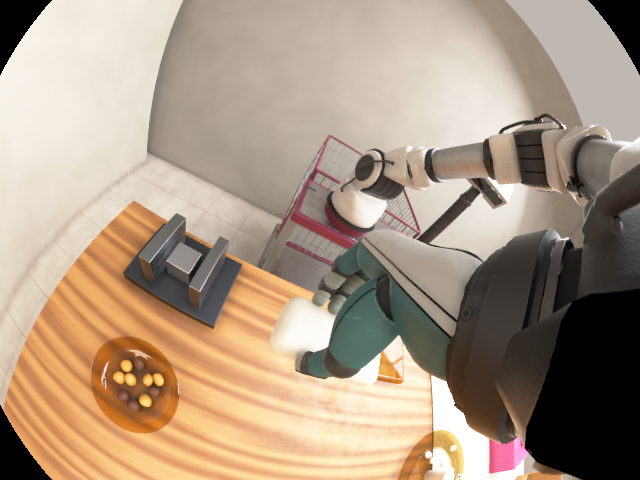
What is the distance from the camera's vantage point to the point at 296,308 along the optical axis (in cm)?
17.4

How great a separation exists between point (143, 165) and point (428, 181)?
211.1cm

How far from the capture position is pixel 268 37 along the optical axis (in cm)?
90.5

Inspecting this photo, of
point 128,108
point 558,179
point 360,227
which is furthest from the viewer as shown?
point 128,108

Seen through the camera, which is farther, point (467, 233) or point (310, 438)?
point (467, 233)

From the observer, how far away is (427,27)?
729 mm

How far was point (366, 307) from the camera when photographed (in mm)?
85

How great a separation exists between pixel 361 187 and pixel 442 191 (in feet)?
4.12

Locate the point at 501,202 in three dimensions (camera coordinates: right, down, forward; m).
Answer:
(0.524, -0.108, 0.466)

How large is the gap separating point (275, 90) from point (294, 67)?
0.20m

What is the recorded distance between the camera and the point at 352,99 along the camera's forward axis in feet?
3.77

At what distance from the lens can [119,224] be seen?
40.3 centimetres

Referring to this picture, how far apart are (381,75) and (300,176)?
3.009 feet

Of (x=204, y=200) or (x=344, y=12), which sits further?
(x=204, y=200)

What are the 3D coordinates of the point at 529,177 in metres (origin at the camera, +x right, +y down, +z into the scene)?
(0.308, -0.092, 0.203)

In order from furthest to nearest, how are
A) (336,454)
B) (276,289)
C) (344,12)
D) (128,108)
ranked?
1. (128,108)
2. (344,12)
3. (276,289)
4. (336,454)

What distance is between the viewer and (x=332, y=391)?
0.43 metres

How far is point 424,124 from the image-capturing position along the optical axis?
3.833 feet

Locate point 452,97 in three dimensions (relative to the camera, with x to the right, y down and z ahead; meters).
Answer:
(0.853, -0.917, 1.000)

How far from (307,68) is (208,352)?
4.794 feet

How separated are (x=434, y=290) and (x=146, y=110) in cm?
198.7

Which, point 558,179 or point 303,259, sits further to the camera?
point 303,259

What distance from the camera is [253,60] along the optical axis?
1.01 m
